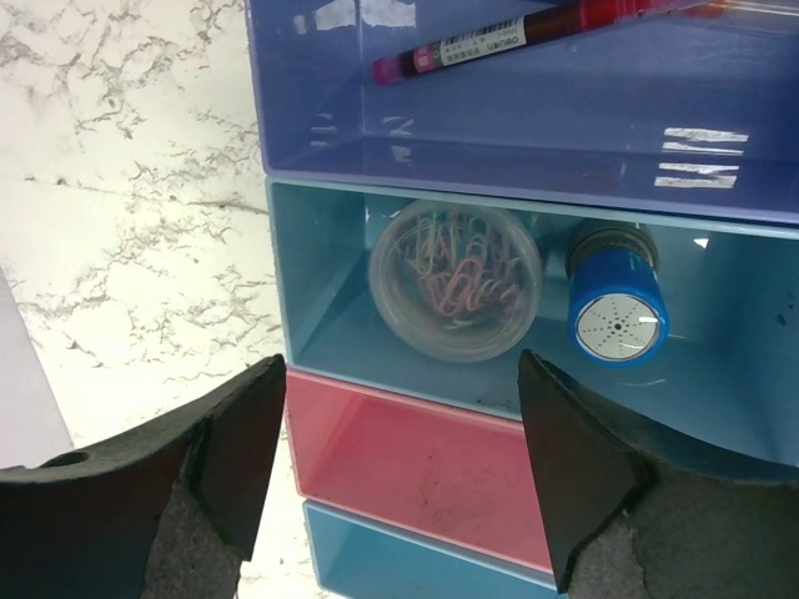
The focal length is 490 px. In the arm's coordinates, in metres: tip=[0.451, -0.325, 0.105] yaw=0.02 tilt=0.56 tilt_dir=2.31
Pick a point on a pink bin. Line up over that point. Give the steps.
Pink bin: pixel (437, 471)
Spot straight below the gripper: (444, 304)
Gap right in the image ≈ -0.003 m
Gap up in the image ≈ -0.095 m
Image right, in the arm's axes = (cos(yaw), sin(yaw)) = (cos(0.02), sin(0.02)) = (1.000, 0.020)
Image up, in the arm's axes = (-sin(yaw), cos(yaw)) = (-0.020, 1.000)
Move = gap right × image right + gap up × image up = -0.003 × (1.000, 0.020) + (-0.095) × (-0.020, 1.000) = (-0.001, -0.095) m
New position = tip + move = (0.451, -0.325) + (-0.001, -0.095) = (0.450, -0.420) m
Length of the move = √((-0.001)² + (-0.095)²) = 0.095 m
Already lined up (within 0.02 m)? 0.095 ≥ 0.02, so no
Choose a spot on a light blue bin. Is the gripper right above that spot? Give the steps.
Light blue bin: pixel (365, 558)
Spot straight below the gripper: (444, 304)
Gap right in the image ≈ -0.040 m
Gap up in the image ≈ -0.165 m
Image right, in the arm's axes = (cos(yaw), sin(yaw)) = (cos(0.02), sin(0.02)) = (1.000, 0.020)
Image up, in the arm's axes = (-sin(yaw), cos(yaw)) = (-0.020, 1.000)
Move = gap right × image right + gap up × image up = -0.040 × (1.000, 0.020) + (-0.165) × (-0.020, 1.000) = (-0.037, -0.166) m
New position = tip + move = (0.451, -0.325) + (-0.037, -0.166) = (0.414, -0.491) m
Length of the move = √((-0.037)² + (-0.166)²) = 0.170 m
Lined up (within 0.02 m)? 0.170 ≥ 0.02, so no
